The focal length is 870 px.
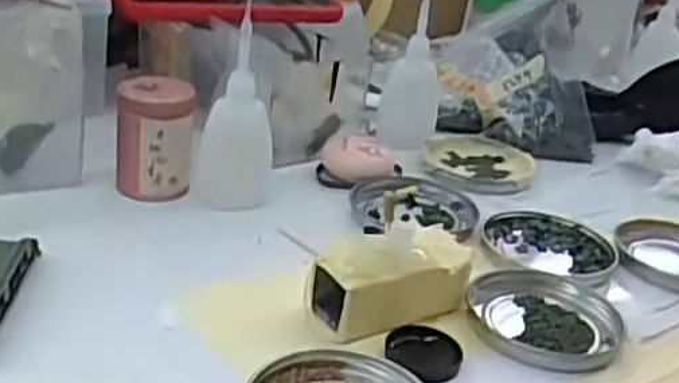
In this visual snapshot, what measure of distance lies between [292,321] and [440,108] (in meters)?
0.325

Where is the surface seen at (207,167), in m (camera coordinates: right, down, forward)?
(-0.083, -0.015, 0.542)

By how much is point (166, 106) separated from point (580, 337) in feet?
0.851

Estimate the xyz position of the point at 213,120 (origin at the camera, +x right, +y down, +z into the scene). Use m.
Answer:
(-0.075, -0.042, 0.512)

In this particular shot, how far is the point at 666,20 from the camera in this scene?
3.317 ft

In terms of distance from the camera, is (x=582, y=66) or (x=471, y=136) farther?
(x=582, y=66)

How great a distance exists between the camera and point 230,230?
1.638ft

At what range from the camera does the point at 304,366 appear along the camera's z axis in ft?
1.260

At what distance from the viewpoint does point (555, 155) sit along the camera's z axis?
0.671 metres

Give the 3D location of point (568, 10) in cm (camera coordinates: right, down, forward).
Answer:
(23.0, -18.3, 87.3)

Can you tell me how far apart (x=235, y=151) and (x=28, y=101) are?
0.126m

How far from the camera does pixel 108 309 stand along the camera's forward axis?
42.6 centimetres

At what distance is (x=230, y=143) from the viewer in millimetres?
528

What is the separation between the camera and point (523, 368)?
0.404m

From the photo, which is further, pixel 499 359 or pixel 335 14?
pixel 335 14

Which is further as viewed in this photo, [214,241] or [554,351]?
[214,241]

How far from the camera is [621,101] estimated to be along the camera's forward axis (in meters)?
0.749

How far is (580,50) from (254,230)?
47.9cm

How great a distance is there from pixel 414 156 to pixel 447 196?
0.086 m

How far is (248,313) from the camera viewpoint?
417 millimetres

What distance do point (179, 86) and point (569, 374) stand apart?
0.877ft

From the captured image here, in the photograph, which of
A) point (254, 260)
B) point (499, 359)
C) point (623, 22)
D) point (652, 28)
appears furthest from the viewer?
point (652, 28)

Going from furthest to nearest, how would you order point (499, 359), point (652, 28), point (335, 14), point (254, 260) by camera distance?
point (652, 28) > point (335, 14) > point (254, 260) > point (499, 359)
